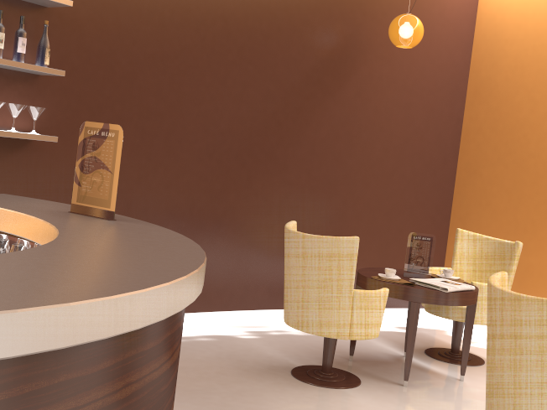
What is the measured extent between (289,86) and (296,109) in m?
0.21

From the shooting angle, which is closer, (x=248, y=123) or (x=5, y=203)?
(x=5, y=203)

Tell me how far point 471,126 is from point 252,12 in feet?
8.69

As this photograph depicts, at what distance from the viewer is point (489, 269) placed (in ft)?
20.5

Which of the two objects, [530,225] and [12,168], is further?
[530,225]

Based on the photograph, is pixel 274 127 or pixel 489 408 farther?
pixel 274 127

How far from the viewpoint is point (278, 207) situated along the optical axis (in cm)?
648

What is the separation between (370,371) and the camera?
540cm

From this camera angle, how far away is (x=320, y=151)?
6.66m

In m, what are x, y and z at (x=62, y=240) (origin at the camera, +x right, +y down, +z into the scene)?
(-0.71, 0.12, 2.48)

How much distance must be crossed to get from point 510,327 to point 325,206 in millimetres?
3506

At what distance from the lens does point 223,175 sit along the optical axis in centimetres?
609

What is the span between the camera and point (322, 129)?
6646 millimetres

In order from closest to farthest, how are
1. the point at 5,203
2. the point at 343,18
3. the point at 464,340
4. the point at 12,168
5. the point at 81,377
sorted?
the point at 81,377 → the point at 5,203 → the point at 12,168 → the point at 464,340 → the point at 343,18

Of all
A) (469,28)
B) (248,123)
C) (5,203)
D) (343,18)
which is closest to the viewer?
(5,203)

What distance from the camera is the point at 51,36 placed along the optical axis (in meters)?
4.85

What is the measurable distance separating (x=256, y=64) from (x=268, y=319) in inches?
88.1

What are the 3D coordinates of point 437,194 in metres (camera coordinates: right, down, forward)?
(1.63, -0.10, 7.45)

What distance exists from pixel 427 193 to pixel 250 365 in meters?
3.03

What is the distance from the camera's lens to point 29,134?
14.9ft

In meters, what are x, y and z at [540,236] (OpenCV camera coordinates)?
(2.34, 0.28, 6.57)

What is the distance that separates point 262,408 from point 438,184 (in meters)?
3.80

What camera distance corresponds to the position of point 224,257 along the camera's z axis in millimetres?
6209
